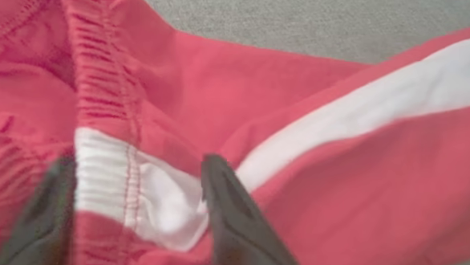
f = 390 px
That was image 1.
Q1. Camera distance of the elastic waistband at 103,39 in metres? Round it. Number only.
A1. 0.11

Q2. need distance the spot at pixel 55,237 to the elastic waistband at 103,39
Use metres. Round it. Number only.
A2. 0.06

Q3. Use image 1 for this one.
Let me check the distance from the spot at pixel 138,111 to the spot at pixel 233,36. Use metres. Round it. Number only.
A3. 0.10

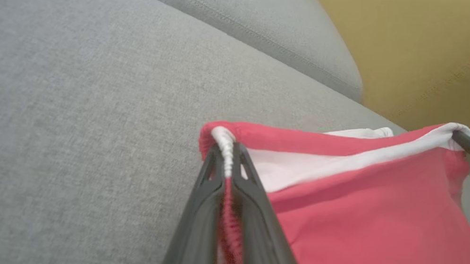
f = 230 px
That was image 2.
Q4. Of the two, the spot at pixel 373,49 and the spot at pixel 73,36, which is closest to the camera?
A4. spot at pixel 73,36

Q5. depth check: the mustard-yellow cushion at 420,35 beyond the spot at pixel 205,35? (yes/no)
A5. Yes.

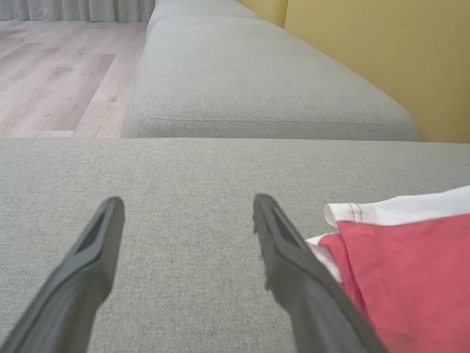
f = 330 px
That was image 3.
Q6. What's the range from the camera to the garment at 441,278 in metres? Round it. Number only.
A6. 0.18

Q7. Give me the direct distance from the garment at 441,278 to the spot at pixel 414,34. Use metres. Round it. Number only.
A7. 0.72

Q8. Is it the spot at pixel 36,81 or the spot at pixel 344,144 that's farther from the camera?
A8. spot at pixel 36,81

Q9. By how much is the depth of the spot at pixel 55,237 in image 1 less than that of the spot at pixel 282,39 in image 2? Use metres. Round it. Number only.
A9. 0.40

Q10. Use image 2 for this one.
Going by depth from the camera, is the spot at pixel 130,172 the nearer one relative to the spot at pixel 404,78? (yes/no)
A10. Yes.

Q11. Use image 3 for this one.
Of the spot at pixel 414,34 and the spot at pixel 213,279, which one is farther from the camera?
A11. spot at pixel 414,34

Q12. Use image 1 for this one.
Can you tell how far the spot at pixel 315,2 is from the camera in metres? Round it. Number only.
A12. 0.24

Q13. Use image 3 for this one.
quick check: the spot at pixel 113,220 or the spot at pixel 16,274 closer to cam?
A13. spot at pixel 113,220

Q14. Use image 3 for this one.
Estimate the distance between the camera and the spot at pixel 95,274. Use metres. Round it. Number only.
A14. 0.07

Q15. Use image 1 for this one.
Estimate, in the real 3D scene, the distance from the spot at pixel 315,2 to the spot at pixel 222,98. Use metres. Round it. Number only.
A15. 0.11

